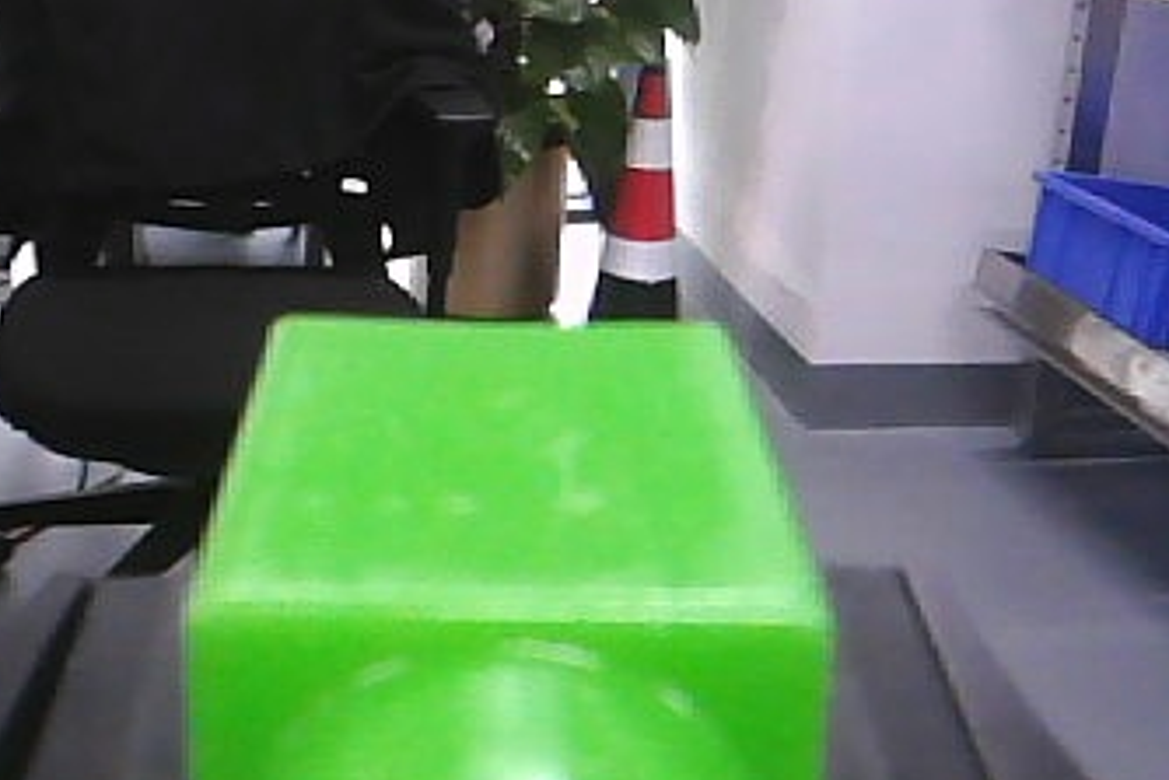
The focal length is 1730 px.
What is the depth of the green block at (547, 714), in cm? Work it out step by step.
Real span ≈ 3.1 cm
Opposite edges: (186, 712), (827, 717)
Span in pixels = sqrt((827 - 186)^2 + (717 - 712)^2) = 641 px
Distance = focal length * real span / span in pixels = 1730 * 3.1 / 641 = 8.4 cm
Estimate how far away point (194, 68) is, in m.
2.146
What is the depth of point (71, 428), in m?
1.831
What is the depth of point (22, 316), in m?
2.018
